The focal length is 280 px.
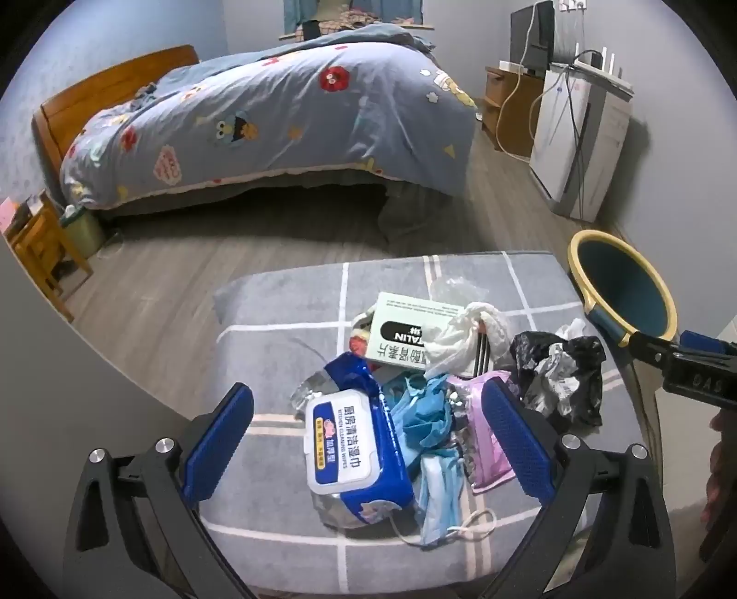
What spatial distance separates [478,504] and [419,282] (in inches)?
11.06

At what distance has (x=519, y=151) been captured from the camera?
1277 millimetres

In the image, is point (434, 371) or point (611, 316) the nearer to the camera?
point (434, 371)

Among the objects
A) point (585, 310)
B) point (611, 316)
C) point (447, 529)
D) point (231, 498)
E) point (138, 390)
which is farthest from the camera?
point (585, 310)

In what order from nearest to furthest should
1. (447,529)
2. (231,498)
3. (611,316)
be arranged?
(447,529) → (231,498) → (611,316)

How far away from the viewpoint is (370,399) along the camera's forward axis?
23.9 cm

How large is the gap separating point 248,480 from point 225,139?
0.847 m

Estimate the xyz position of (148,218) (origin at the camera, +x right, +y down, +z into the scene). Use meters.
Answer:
(-1.078, -0.420, 1.027)

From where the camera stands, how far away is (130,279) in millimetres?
768

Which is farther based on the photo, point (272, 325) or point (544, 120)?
point (544, 120)

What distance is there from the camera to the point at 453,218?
86.8cm

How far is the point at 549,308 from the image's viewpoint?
1.104 feet

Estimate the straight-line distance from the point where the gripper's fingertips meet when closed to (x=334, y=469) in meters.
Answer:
0.119

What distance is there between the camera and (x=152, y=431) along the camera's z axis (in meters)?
0.280

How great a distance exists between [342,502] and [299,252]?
27.39 inches

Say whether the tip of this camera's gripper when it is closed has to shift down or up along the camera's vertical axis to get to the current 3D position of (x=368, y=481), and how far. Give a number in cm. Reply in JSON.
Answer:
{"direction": "down", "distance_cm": 9.8}

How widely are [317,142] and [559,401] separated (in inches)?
28.76

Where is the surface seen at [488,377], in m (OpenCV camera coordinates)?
(0.109, 0.066, 0.235)

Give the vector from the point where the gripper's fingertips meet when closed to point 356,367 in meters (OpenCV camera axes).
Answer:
(-0.011, 0.023, 0.128)

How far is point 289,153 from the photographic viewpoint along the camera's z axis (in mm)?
665

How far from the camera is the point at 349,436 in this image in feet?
0.708

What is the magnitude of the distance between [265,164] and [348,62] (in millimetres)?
365

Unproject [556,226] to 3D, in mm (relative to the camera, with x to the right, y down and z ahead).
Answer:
(696, -292, 856)

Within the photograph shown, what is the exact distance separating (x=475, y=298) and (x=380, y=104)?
1.734 ft

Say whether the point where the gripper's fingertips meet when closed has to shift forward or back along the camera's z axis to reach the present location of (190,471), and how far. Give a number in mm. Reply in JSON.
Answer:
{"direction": "back", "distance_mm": 75}

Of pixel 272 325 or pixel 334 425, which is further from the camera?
pixel 272 325

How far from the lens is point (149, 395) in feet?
0.927
